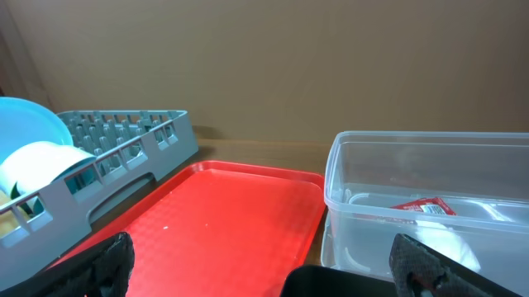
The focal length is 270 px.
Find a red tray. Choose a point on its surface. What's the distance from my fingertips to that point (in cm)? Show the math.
Where the fingertips would meet: pixel (261, 245), depth ≈ 9.5 cm
Red tray: pixel (221, 228), depth ≈ 38.7 cm
Ahead = object depth - fingertip depth = 38.7 - 9.5 = 29.2 cm
Right of the fingertips ≈ -5.9 cm
Down from the fingertips ≈ 8.2 cm
Straight-line distance = √(ahead² + right² + down²) = √(29.2² + (-5.9)² + 8.2²) = 30.9 cm
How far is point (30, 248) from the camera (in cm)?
35.4
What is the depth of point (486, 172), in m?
0.349
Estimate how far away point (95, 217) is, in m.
0.430
